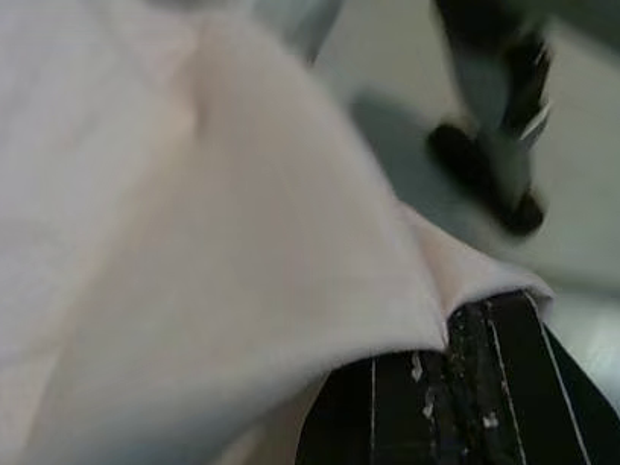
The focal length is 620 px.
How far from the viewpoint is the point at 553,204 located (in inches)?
30.20

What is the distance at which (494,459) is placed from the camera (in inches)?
2.40

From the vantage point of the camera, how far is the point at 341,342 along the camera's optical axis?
0.231 ft

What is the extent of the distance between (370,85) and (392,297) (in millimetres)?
733

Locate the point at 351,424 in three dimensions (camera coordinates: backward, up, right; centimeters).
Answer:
(-6.5, -2.0, 0.4)

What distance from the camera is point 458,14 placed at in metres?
0.533

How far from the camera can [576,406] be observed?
0.064 metres

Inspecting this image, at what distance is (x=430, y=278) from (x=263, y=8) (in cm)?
29.3

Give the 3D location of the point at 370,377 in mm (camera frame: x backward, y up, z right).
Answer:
(-68, -16, 7)

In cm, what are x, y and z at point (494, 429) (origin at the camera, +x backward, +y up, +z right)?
(-6.3, -2.0, 1.9)

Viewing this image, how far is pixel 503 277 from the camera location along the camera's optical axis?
0.247ft

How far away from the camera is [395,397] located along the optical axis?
0.217ft

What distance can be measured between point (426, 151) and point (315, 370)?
722 mm

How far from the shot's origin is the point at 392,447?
0.062 m

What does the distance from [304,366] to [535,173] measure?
2.504ft

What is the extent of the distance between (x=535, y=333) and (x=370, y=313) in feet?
0.066

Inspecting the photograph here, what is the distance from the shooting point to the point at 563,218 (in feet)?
2.512

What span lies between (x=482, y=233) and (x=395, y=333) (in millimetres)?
719
